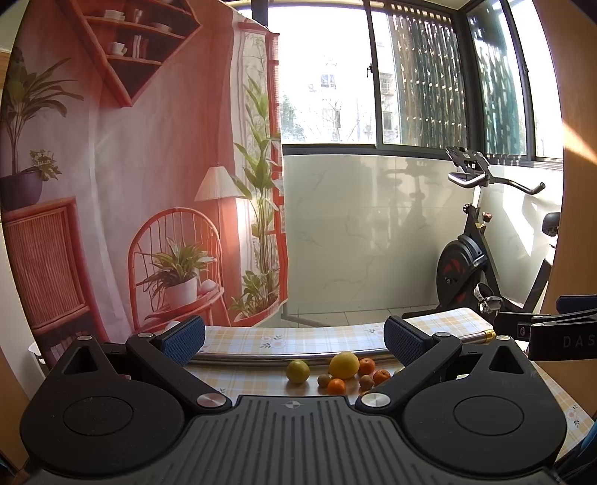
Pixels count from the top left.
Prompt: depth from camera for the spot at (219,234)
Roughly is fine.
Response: 104 centimeters.

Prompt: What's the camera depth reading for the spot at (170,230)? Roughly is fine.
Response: 84 centimeters.

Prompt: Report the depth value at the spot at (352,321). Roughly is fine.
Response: 166 centimeters.

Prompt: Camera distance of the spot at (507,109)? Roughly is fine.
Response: 117 centimeters.

